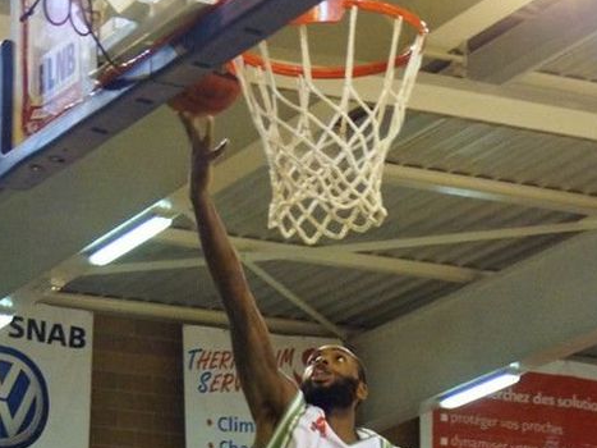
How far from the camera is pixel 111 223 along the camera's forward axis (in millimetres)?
12389

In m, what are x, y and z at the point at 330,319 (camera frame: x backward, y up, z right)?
(-16.76, -0.72, 0.24)

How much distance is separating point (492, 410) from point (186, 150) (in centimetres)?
567

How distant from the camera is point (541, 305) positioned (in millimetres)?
14552

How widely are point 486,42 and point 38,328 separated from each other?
5.44m

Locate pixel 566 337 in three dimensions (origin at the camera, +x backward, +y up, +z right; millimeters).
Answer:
(-14066, -718, 1705)

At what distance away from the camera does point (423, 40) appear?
894 centimetres

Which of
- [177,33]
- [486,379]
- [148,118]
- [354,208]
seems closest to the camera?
[177,33]

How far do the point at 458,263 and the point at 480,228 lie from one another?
0.91 m

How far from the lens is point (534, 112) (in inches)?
448

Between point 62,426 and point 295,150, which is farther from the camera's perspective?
point 62,426

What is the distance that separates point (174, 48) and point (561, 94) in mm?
4812

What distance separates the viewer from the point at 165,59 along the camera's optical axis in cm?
716

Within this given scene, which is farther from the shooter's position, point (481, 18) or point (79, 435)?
point (79, 435)

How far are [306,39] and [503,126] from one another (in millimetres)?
2896

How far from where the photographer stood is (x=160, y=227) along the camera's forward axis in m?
12.3

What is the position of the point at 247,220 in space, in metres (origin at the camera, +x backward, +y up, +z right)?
(-14.66, 0.02, -0.34)

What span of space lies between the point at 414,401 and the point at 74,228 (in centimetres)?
373

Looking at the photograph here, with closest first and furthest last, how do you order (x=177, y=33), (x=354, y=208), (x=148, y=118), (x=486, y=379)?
(x=177, y=33), (x=354, y=208), (x=148, y=118), (x=486, y=379)

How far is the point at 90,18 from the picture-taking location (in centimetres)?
762

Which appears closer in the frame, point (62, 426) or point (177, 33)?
point (177, 33)

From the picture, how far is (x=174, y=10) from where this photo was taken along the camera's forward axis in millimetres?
7133

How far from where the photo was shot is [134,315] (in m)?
16.2
